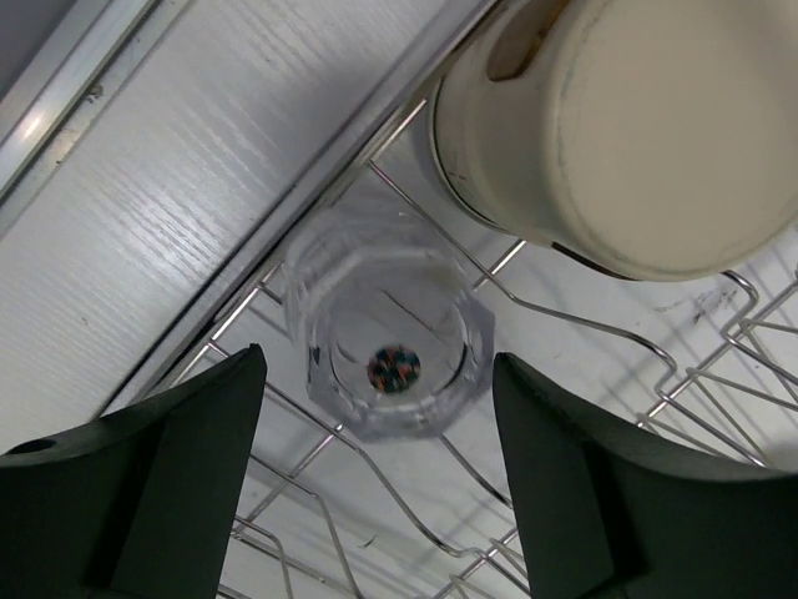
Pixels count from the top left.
The camera is separated from the dish rack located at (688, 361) by 9.8 inches.
To center on the dish rack, the arm must translate right.
